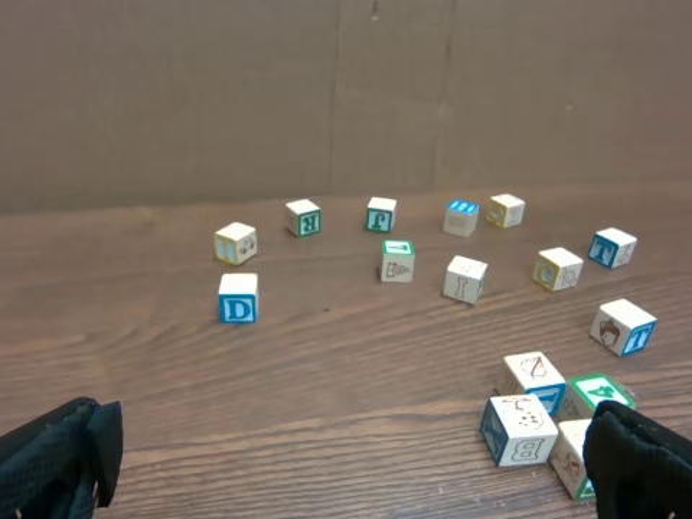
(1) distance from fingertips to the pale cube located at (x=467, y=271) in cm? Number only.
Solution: 34.5
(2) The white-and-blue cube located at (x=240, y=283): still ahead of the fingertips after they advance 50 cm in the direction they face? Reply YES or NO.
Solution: NO.
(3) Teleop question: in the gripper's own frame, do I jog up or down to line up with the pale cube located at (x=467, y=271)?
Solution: down
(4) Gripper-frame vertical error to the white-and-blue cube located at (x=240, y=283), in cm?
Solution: down by 11.4
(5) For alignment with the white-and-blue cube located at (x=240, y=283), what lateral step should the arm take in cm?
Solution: left by 7.9
